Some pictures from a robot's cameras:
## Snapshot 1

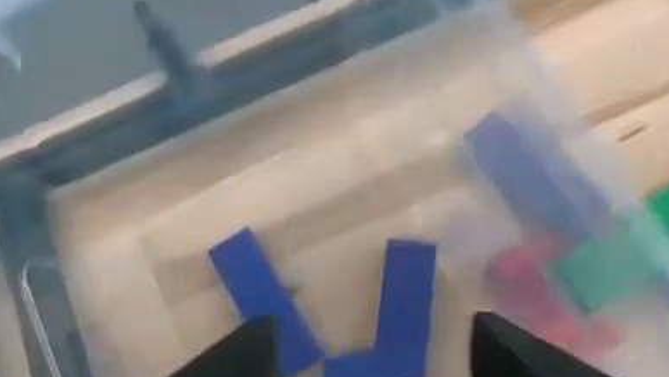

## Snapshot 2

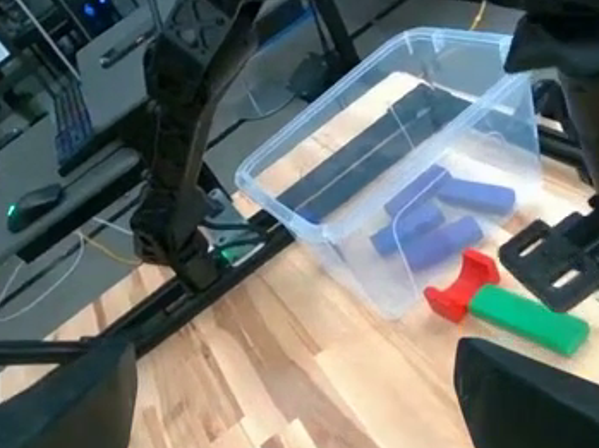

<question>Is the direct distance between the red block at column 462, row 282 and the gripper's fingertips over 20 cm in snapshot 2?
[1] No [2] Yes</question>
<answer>2</answer>
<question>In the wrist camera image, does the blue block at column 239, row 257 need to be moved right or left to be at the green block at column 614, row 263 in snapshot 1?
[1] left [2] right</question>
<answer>2</answer>
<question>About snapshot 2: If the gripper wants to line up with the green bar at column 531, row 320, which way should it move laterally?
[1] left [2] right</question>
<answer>2</answer>
